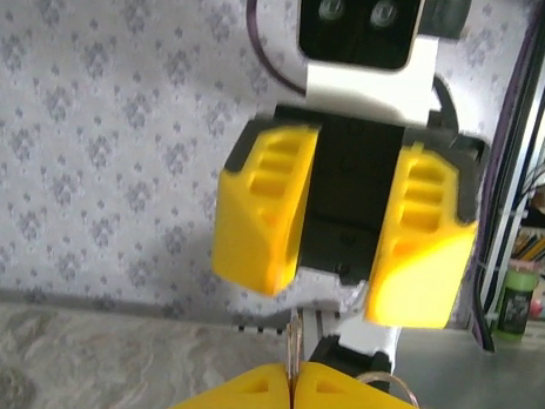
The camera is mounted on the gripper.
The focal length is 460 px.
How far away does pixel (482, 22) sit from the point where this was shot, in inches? around 23.9 inches
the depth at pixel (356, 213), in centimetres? around 18.8 centimetres
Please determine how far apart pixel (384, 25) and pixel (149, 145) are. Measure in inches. around 22.3 inches
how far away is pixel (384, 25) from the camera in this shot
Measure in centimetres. around 16.1 centimetres
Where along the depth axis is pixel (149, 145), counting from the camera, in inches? around 26.9 inches
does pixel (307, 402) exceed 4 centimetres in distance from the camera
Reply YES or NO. YES
